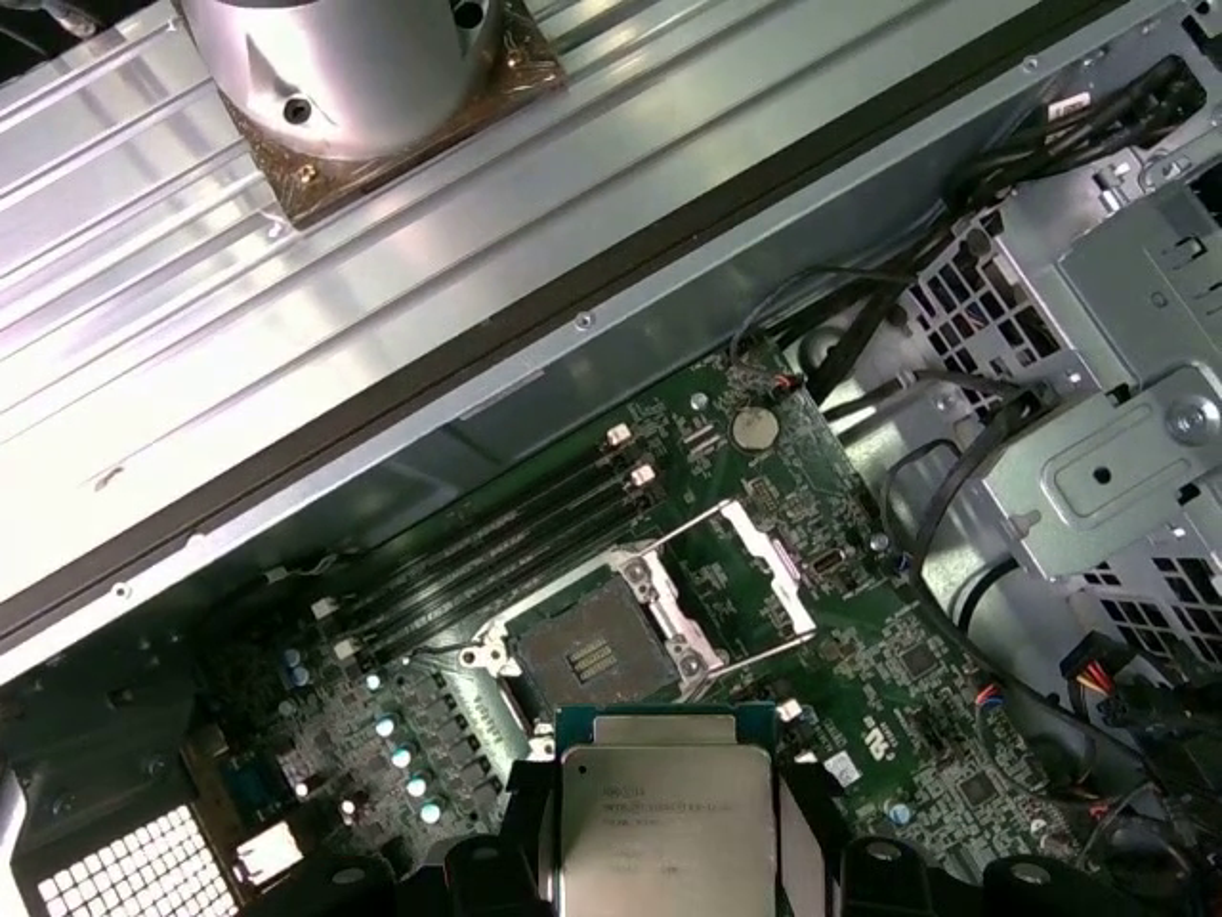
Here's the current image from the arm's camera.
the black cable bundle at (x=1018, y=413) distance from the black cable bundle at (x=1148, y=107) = 4.0 inches
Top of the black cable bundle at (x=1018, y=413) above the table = 3.6 inches
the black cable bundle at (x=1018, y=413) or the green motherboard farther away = the green motherboard
